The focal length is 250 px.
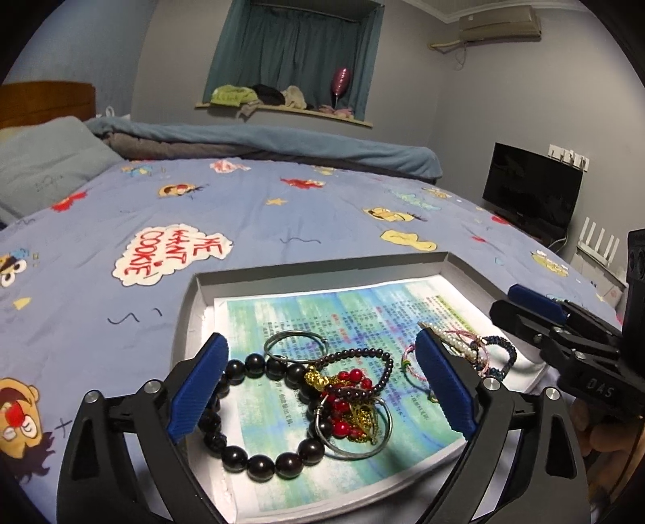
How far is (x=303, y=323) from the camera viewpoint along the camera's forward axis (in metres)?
0.205

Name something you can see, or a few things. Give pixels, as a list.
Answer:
- dark bead bracelet [258,411]

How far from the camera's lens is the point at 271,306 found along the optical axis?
0.218 m

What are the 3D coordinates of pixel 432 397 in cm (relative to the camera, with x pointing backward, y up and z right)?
(-14.6, -9.3, 7.8)

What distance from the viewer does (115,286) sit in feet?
0.625

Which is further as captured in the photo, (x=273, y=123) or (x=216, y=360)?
(x=273, y=123)

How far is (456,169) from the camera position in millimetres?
1883

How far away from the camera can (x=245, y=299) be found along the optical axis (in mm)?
217

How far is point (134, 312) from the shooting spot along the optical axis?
0.562ft

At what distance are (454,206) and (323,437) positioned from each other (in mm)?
850

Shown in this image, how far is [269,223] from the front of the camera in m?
0.391

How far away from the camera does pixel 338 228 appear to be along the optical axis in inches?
15.97

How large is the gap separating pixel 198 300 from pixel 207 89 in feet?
7.255

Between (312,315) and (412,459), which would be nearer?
(412,459)

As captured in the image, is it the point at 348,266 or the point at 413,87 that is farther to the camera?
the point at 413,87

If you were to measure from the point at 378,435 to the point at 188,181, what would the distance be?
66.4 cm

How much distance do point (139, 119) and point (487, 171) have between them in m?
2.977

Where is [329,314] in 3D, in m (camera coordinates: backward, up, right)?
(-0.219, -0.043, 0.006)
